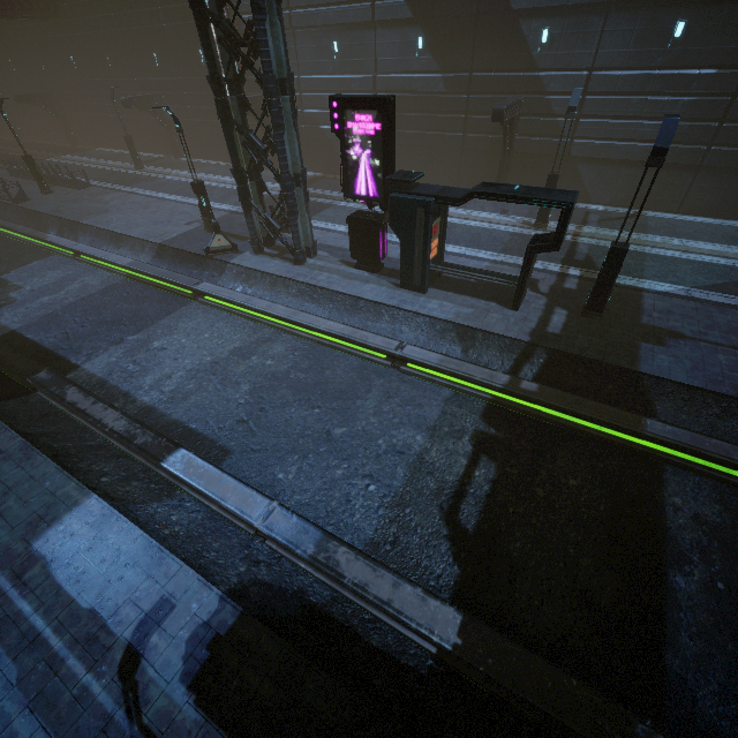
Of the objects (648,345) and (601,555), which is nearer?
(601,555)

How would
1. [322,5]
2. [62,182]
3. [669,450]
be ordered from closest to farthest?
[669,450] < [322,5] < [62,182]

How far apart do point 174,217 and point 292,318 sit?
45.8ft

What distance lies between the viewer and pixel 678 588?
7.36 m

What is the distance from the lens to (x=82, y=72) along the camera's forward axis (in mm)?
35281

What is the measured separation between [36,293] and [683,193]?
32.6m

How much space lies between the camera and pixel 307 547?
24.7ft

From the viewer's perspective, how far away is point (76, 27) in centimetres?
3216

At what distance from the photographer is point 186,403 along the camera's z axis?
1182 centimetres

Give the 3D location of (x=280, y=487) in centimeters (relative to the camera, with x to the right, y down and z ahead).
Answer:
(-225, 302, 941)

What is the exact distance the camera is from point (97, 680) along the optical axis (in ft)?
18.9

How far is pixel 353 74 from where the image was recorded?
23609 mm

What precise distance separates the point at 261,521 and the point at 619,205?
24.2 m

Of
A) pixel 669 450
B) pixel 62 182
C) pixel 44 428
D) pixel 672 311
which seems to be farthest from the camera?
pixel 62 182

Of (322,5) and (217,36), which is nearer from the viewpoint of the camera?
(217,36)

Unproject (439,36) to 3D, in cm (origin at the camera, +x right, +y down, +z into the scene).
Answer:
(386, -1813, 2011)

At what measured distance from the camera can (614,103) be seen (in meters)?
18.1

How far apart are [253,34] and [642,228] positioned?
18.8 meters

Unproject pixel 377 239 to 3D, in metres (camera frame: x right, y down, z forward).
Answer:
(0.34, -5.14, 14.62)

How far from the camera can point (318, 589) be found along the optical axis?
296 inches

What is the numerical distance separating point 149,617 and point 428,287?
12.6 metres

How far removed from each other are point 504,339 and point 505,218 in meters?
11.0

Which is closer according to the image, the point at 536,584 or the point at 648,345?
the point at 536,584
